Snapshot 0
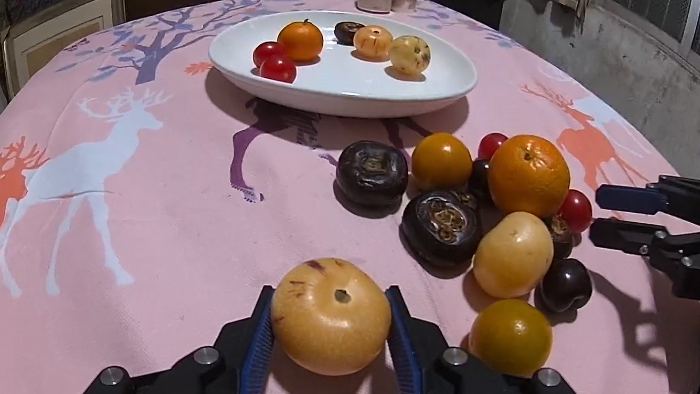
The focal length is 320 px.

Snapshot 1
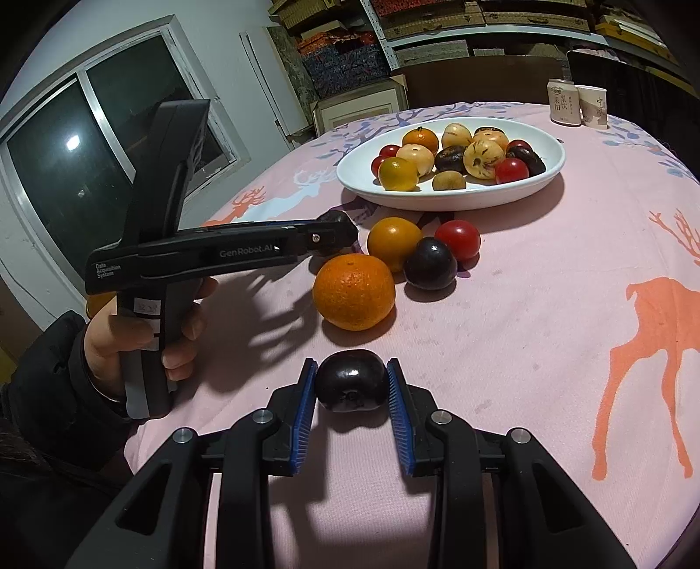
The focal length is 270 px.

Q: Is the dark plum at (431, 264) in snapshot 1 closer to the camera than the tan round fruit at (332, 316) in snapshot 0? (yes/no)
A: no
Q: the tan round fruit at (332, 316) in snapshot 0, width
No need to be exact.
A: 4 centimeters
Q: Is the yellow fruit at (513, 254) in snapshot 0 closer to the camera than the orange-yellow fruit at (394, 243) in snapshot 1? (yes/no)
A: yes
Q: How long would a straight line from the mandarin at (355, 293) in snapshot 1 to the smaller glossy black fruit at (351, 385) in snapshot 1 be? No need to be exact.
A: 5 centimeters
